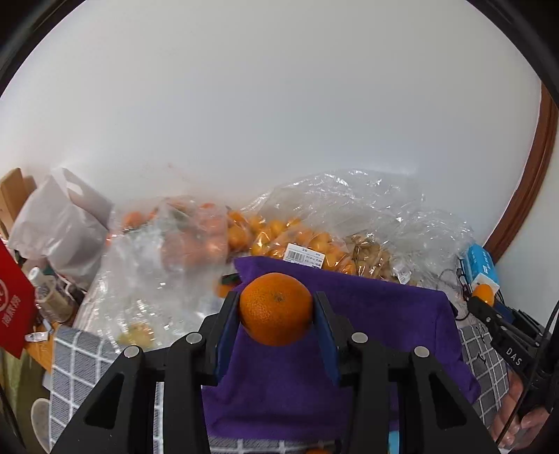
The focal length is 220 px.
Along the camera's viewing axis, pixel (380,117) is 10.8 inches out.
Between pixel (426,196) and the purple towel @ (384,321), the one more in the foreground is the purple towel @ (384,321).
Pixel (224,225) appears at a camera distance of 12.0 inches.
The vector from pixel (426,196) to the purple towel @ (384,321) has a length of 10.9 inches.
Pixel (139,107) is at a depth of 10.0 inches.
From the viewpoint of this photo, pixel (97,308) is 7.1 inches away.
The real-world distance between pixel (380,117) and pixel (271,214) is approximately 9.5 inches.
